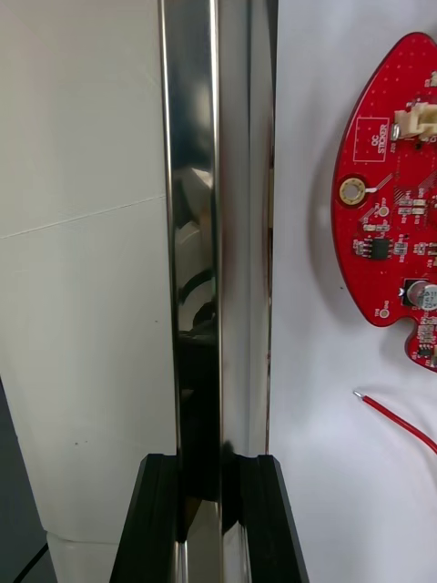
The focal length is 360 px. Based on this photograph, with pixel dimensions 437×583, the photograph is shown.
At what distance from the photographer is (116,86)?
3.99 inches

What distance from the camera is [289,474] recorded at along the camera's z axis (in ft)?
0.387

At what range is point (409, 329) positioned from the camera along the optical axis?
0.101 meters

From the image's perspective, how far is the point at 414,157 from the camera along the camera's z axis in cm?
8.1

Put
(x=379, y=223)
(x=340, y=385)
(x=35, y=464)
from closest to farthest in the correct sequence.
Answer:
(x=379, y=223) < (x=340, y=385) < (x=35, y=464)

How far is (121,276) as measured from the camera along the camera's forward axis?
11.6 centimetres

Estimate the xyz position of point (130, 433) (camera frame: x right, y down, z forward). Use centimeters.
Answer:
(-2.9, 5.2, 13.0)

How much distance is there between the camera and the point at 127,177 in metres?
0.107

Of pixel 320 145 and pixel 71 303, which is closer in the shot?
pixel 320 145

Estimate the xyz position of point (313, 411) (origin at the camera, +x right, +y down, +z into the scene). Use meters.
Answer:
(0.032, 0.037, 0.111)

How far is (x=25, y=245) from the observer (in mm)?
120

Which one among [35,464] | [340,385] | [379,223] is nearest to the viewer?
[379,223]

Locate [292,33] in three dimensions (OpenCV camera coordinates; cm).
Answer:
(2.0, -6.4, 8.9)

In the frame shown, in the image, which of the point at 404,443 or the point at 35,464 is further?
the point at 35,464

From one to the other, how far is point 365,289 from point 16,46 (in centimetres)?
11.9

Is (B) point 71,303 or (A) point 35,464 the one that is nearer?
(B) point 71,303

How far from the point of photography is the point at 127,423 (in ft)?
0.425

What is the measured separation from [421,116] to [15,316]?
0.440 feet

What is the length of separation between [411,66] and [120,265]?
3.59 inches

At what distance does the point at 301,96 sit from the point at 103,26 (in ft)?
0.191

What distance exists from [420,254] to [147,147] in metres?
0.079

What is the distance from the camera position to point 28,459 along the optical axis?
142 mm

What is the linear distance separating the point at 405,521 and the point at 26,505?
0.473 feet
